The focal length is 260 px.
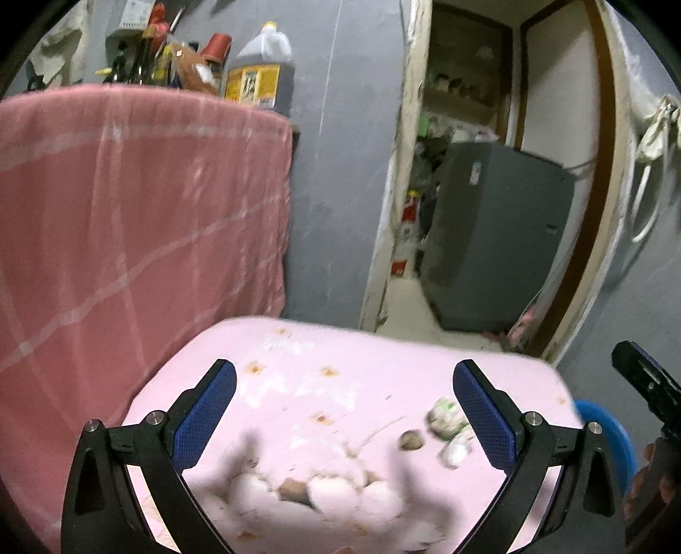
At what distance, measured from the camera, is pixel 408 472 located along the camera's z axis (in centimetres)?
15.2

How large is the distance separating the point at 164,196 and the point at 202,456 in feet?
0.661

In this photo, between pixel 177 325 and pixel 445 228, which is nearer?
pixel 177 325

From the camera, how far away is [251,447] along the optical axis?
0.152 metres

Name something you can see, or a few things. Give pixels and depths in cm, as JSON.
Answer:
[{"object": "small brown scrap", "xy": [410, 441], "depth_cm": 17.3}, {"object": "pink cloth", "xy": [127, 234], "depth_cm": 14.0}, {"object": "grey cabinet", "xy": [498, 238], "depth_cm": 88.5}, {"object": "crumpled white-green wrapper", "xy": [447, 422], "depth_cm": 17.7}, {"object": "pink table", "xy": [362, 374], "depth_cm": 23.4}]

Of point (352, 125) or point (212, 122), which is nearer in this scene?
point (212, 122)

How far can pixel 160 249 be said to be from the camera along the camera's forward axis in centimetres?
18.4

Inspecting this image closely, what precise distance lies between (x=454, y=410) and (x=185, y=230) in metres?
0.292

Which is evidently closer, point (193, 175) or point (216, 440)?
point (216, 440)

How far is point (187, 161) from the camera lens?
18.4 centimetres

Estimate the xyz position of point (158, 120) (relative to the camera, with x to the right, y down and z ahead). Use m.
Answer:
(-0.139, -0.126, 0.131)

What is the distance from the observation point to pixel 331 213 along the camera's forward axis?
57.0 cm

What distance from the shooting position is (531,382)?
0.752 feet

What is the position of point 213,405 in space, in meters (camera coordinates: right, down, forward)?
(-0.047, 0.044, 0.081)

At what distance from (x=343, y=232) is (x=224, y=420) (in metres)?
0.491

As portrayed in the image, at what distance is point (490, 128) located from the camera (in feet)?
4.509

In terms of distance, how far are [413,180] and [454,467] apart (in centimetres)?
153.9

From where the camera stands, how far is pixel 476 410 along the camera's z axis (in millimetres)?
79
